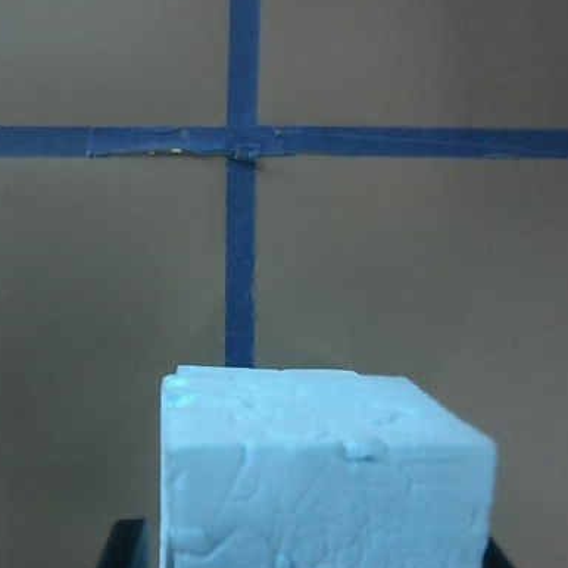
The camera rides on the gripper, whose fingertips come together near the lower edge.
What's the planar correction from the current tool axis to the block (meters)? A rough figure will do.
0.00 m right / 0.02 m up
